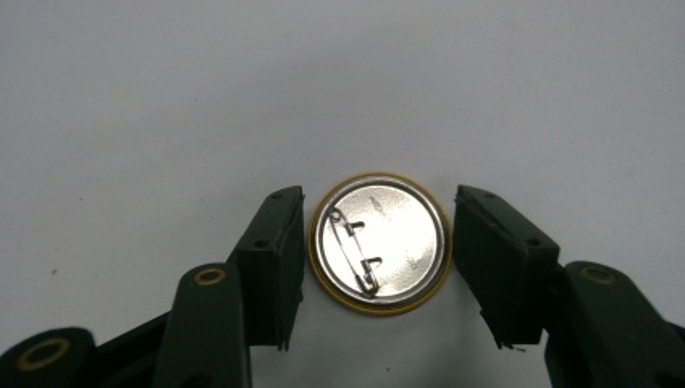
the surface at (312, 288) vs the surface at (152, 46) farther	The surface at (152, 46)
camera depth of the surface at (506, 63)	5.3 inches
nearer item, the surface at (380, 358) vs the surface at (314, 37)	The surface at (380, 358)
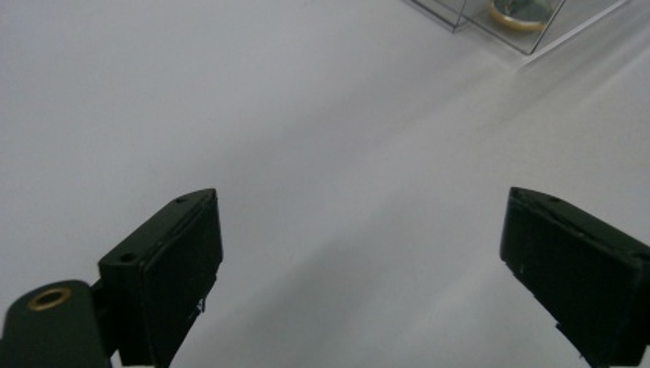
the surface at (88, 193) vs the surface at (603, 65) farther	The surface at (603, 65)
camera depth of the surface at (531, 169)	6.8 inches
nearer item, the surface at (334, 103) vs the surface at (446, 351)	The surface at (446, 351)
